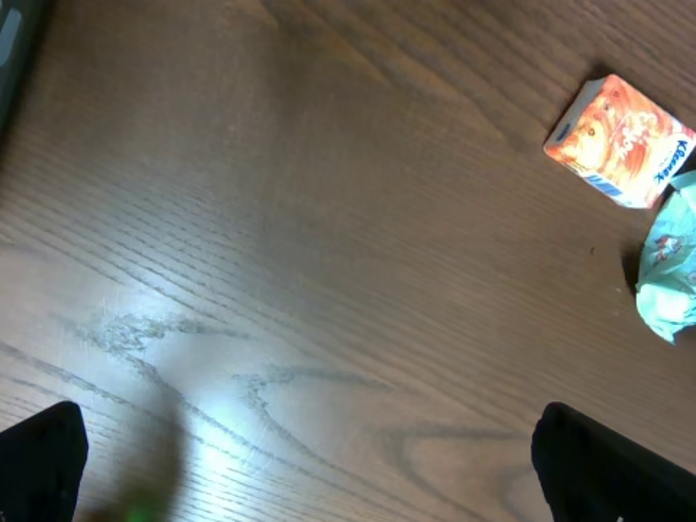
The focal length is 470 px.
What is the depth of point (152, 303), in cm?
29.7
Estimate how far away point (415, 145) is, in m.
0.295
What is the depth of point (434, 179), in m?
0.301
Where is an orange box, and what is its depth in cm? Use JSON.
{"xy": [621, 142], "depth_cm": 27.9}
